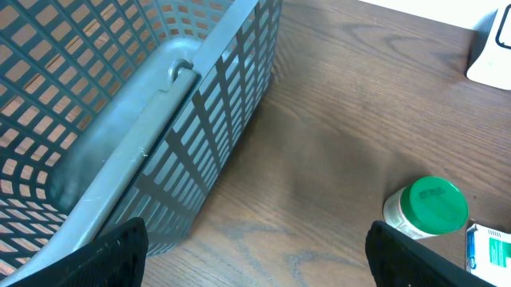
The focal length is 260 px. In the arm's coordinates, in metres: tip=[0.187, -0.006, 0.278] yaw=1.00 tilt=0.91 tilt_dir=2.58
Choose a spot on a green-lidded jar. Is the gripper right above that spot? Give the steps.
Green-lidded jar: at (426, 208)
Spot straight below the gripper: (259, 261)
Offset right in the image ~ 0.193 m
Offset up in the image ~ 0.054 m
Image right, in the arm's axes = (cos(yaw), sin(yaw)) = (cos(1.00), sin(1.00)) = (0.540, 0.841)
Image up, in the arm's axes = (-sin(yaw), cos(yaw)) = (-0.841, 0.540)
Move = offset right * image right + offset up * image up = 0.193 * (0.540, 0.841) + 0.054 * (-0.841, 0.540) = (0.059, 0.191) m
New position = tip + move = (0.187, -0.006) + (0.059, 0.191) = (0.246, 0.185) m
Length of the move = sqrt(0.059**2 + 0.191**2) = 0.200 m
Lined up (within 0.02 m)? 0.200 >= 0.02, so no
